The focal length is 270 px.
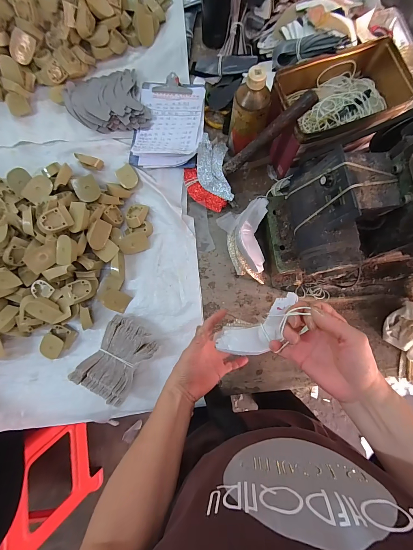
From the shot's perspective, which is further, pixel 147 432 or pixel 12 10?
pixel 12 10

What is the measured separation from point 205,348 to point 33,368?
0.376m

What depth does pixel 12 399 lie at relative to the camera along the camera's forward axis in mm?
525

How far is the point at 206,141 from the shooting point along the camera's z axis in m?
0.543

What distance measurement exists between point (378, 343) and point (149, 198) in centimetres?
55.8

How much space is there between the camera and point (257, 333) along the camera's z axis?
1.220 ft

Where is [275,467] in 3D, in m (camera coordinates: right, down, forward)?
(0.063, 0.178, 0.244)

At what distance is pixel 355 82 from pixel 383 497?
2.187ft

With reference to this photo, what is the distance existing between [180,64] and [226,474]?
79.5 cm

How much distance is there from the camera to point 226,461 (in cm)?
26.5

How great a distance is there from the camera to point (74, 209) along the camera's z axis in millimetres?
503

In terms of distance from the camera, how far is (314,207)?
1.342 ft

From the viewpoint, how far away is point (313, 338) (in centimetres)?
32.8

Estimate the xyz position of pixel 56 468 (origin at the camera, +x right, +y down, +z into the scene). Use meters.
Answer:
(-0.637, 0.821, 1.126)

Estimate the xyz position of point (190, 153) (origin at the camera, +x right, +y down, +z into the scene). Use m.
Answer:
(-0.034, -0.252, 0.551)

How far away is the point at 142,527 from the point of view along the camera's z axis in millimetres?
270

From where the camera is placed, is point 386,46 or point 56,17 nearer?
point 386,46

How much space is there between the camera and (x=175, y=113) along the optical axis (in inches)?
23.72

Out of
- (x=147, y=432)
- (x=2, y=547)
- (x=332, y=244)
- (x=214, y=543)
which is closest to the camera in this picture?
(x=214, y=543)

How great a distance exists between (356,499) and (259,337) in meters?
0.191

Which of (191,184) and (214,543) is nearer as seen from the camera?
(214,543)

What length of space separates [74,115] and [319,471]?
30.14 inches

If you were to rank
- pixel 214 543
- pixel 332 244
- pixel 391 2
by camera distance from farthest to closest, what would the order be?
pixel 391 2 → pixel 332 244 → pixel 214 543
